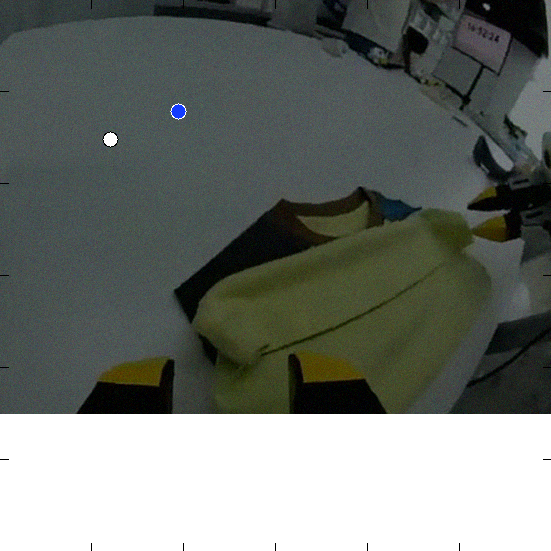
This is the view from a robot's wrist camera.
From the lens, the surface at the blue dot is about 34.4 centimeters away.
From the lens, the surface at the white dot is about 26.7 centimeters away.
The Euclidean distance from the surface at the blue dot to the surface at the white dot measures 10.6 centimeters.
